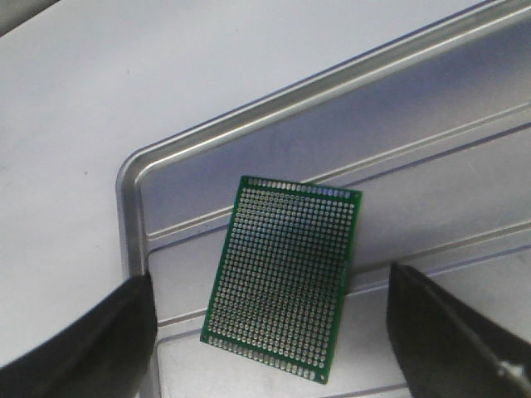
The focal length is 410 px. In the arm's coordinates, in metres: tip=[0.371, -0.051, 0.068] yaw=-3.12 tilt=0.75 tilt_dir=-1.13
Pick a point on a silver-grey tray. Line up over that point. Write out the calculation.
Silver-grey tray: pixel (417, 123)
Going straight down, the gripper lands at: (327, 307)
Offset right in the picture ≈ 0.045 m
Offset up in the picture ≈ 0.077 m
Picture right, in the arm's axes = (cos(yaw), sin(yaw)) = (cos(-3.12), sin(-3.12)) = (-1.000, -0.022)
Picture up, in the arm's axes = (-sin(yaw), cos(yaw)) = (0.022, -1.000)
Move = offset right × picture right + offset up × picture up = 0.045 × (-1.000, -0.022) + 0.077 × (0.022, -1.000) = (-0.043, -0.078) m
Goal = tip + move = (0.371, -0.051) + (-0.043, -0.078) = (0.328, -0.129) m
Distance to move = √((-0.043)² + (-0.078)²) = 0.089 m
Lined up already (within 0.02 m)? 0.089 ≥ 0.02, so no
